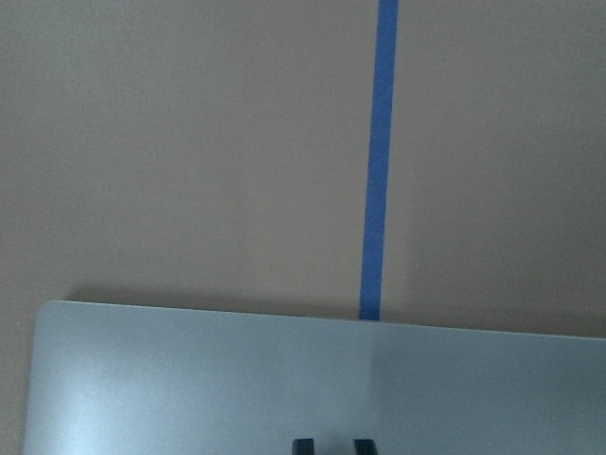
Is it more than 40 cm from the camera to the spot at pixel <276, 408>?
no
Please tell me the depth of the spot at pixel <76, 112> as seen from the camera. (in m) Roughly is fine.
0.23 m
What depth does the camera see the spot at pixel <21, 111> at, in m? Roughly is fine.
0.23 m
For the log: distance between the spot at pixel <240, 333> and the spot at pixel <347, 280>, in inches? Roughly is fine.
2 in
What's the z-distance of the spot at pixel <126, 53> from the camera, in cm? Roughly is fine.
23 cm
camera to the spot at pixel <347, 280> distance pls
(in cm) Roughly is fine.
22 cm
